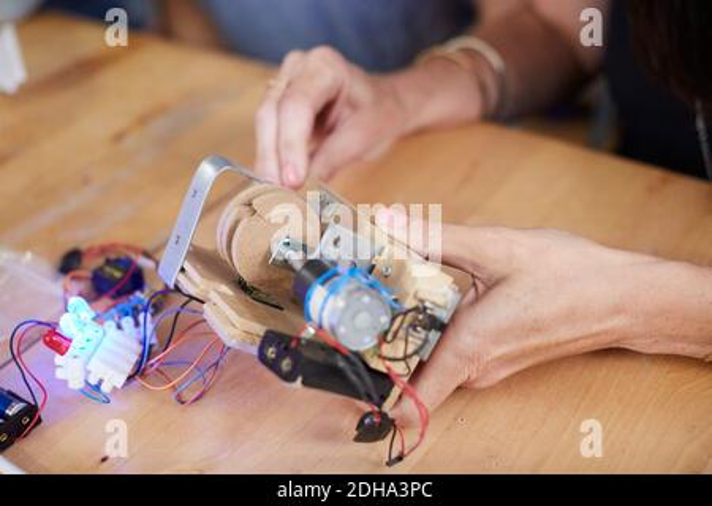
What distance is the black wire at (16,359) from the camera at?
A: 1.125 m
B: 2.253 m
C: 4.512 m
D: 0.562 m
D
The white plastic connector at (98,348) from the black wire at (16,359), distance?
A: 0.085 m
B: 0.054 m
B
